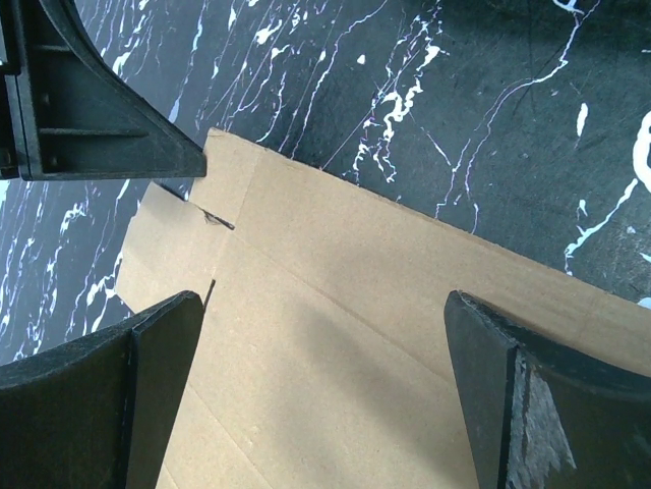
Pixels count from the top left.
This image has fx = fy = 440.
Prompt: Please compare the spot at [599, 311] and the spot at [362, 372] and say which is nearer to the camera.
Response: The spot at [599, 311].

Prompt: the depth at the spot at [13, 406] (cm)?
Response: Approximately 6.5 cm.

Prompt: Guess how far the spot at [290, 80] is from the lens. Use cm.
Response: Approximately 23.3 cm.

Prompt: Quick one: how much further out is the spot at [382, 460] than the spot at [58, 414] (cm)?
Response: Approximately 8.8 cm.

Prompt: How far away does the spot at [458, 159] sit from the point where this was shot (cm)?
Response: Approximately 16.1 cm.

Prompt: Estimate the real-world distance between the spot at [13, 406] and the spot at [458, 159]. Use cm.
Response: Approximately 14.5 cm.

